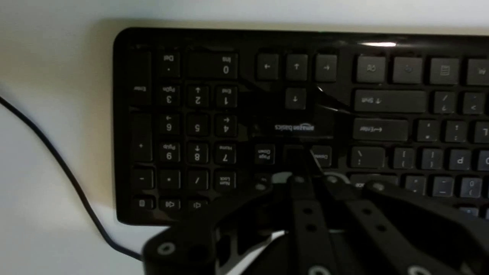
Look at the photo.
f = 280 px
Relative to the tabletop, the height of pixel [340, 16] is zero inches.
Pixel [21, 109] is zero inches above the tabletop.
